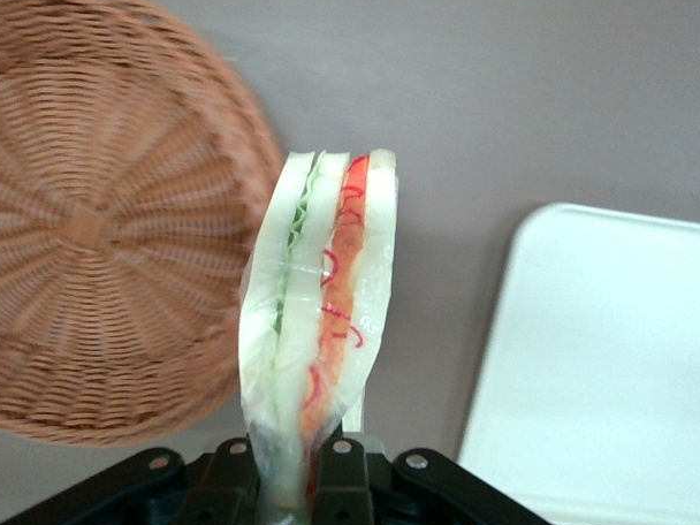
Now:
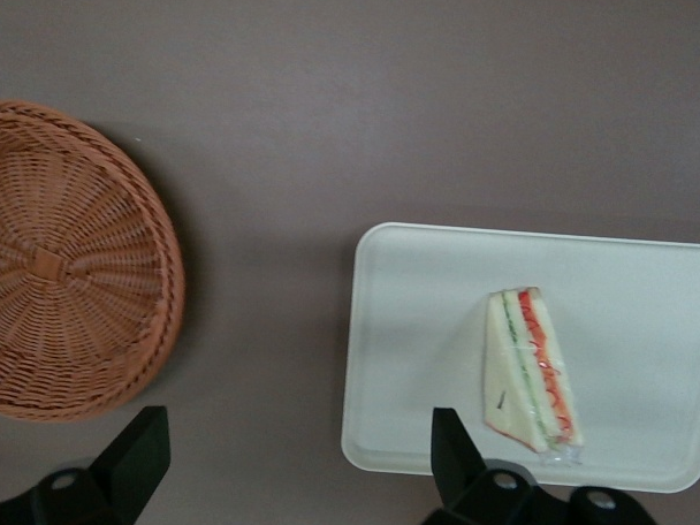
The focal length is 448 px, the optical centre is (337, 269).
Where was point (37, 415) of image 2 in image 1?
[60, 436]
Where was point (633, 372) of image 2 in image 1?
out of view
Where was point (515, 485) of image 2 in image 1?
on the gripper
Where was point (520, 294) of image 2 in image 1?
out of view
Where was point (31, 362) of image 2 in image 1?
[48, 358]
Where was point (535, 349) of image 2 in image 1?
out of view
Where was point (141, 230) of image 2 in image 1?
[222, 189]
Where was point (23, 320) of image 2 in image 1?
[42, 302]
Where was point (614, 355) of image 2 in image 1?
out of view
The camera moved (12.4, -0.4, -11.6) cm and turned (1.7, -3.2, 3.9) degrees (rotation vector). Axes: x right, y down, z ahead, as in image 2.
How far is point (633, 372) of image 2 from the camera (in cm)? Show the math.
Same point in image 1: out of view, so can't triangulate
Depth ≈ 44.9 cm
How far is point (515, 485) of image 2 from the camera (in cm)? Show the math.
Same point in image 1: it moves with the camera, so can't triangulate
Depth ≈ 10.1 cm
